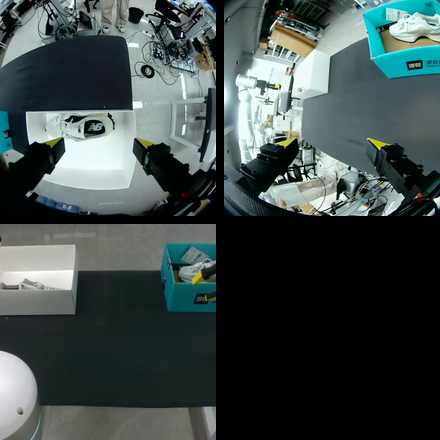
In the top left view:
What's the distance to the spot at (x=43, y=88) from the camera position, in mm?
388 mm
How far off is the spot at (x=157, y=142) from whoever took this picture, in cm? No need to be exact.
119 cm
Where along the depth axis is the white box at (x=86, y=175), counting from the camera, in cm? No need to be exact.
35 cm
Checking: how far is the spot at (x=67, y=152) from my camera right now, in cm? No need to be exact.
39 cm
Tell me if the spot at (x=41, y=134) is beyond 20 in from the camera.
no
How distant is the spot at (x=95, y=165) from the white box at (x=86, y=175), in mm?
67 mm
